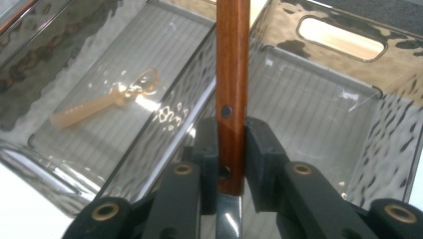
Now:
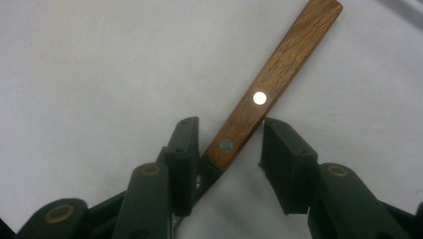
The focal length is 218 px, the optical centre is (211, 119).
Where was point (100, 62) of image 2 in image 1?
out of view
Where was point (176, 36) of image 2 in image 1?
out of view
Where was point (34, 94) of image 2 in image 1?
out of view
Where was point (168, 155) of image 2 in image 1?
on the gripper
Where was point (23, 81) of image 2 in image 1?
out of view
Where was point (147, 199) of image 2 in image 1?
on the gripper
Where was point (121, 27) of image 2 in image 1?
out of view
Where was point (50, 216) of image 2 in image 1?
on the gripper
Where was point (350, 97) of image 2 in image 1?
out of view
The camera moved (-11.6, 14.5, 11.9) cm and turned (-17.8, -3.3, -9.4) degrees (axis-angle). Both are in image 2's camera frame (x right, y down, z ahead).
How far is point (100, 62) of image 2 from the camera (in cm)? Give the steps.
In image 1: out of view, so can't triangulate
Estimated depth ≈ 12.2 cm
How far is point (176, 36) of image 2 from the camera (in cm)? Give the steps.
In image 1: out of view, so can't triangulate
Estimated depth ≈ 11.9 cm
